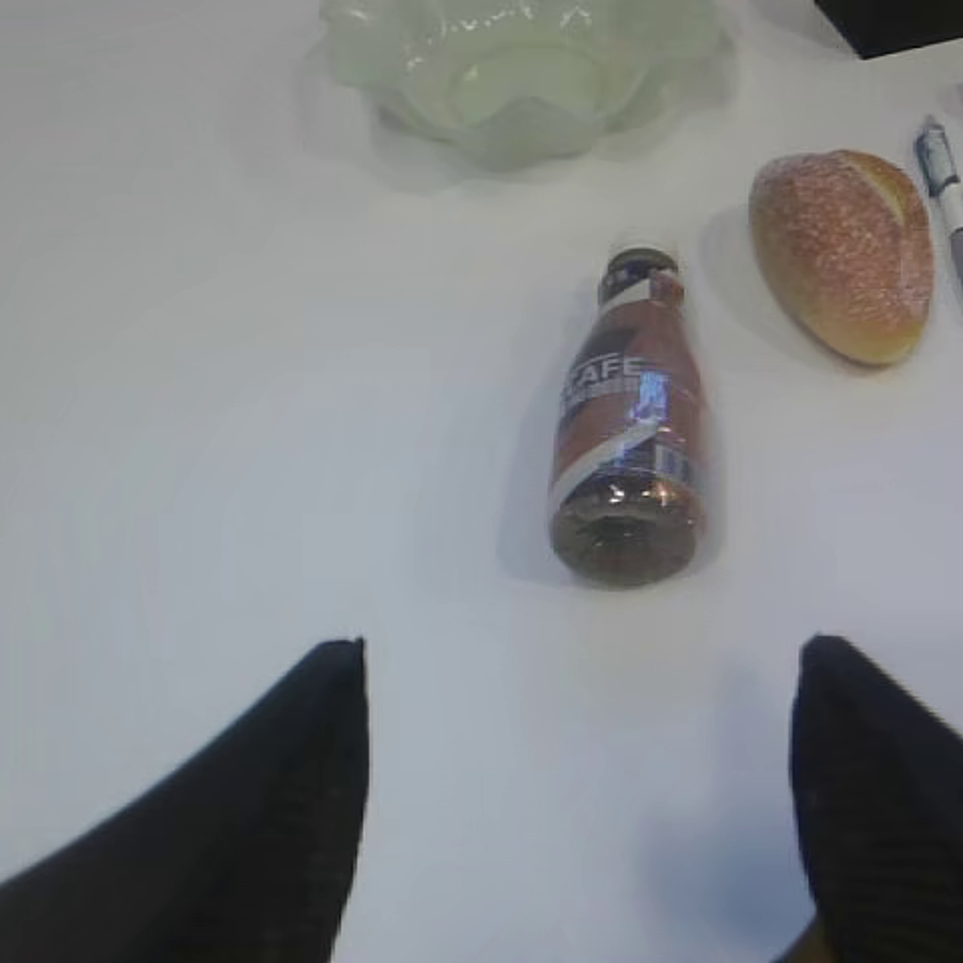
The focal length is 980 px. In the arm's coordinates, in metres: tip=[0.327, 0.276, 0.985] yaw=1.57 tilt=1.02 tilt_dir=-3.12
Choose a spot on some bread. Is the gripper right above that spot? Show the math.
Bread: pixel (837, 219)
Spot straight below the gripper: below the picture
Offset right in the picture ≈ 0.104 m
Offset up in the picture ≈ 0.274 m
Picture right, in the arm's axes = (cos(yaw), sin(yaw)) = (cos(1.57), sin(1.57)) = (0.001, 1.000)
Picture up, in the arm's axes = (-sin(yaw), cos(yaw)) = (-1.000, 0.001)
Move = offset right × picture right + offset up × picture up = 0.104 × (0.001, 1.000) + 0.274 × (-1.000, 0.001) = (-0.274, 0.104) m
Target = tip + move = (0.327, 0.276) + (-0.274, 0.104) = (0.053, 0.380) m
Distance to move = √((-0.274)² + 0.104²) = 0.293 m
Lined up (within 0.02 m)? 0.293 ≥ 0.02, so no
